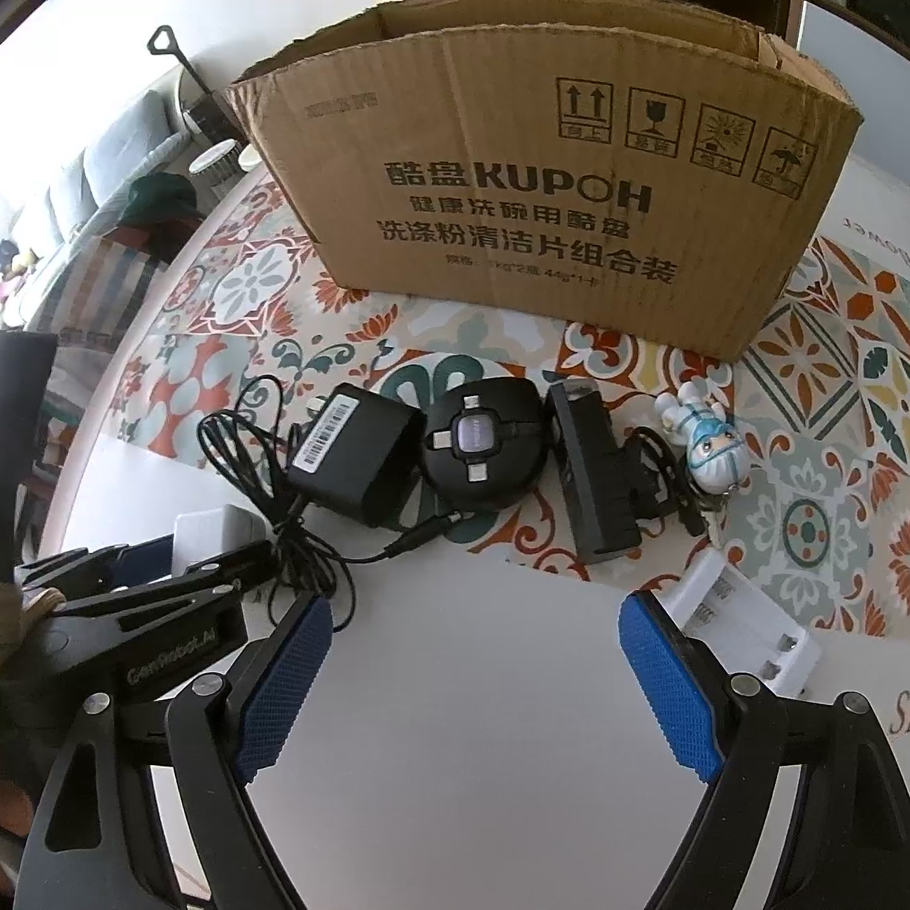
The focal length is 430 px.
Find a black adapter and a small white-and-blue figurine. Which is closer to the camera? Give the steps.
Black adapter: at (353, 463), depth ≈ 16.6 cm
Small white-and-blue figurine: at (718, 459), depth ≈ 14.5 cm
Depths: 14.5 < 16.6
Closer to the camera: small white-and-blue figurine
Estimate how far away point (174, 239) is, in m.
0.341
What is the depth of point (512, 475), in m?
0.163
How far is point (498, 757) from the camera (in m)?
0.151
